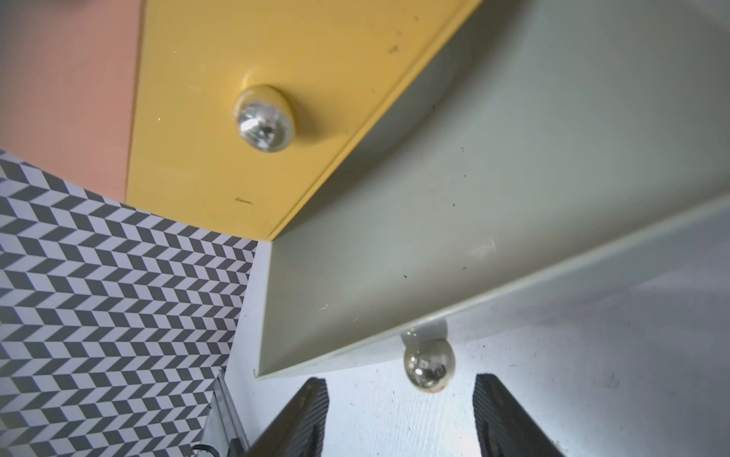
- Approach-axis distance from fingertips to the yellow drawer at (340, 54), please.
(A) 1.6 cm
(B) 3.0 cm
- (B) 3.0 cm
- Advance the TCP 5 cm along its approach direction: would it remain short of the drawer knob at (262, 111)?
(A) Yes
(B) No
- (B) No
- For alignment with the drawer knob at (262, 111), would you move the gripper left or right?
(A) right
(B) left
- (B) left
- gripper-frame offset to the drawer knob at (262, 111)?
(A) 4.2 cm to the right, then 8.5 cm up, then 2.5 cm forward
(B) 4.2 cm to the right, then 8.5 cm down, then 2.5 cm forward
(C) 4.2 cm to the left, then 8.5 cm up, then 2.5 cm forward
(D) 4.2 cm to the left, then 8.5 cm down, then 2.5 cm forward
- (C) 4.2 cm to the left, then 8.5 cm up, then 2.5 cm forward
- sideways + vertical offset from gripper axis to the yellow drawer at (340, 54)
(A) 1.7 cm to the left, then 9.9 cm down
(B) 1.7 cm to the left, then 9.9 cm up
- (B) 1.7 cm to the left, then 9.9 cm up
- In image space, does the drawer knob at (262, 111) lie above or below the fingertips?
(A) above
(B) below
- (A) above
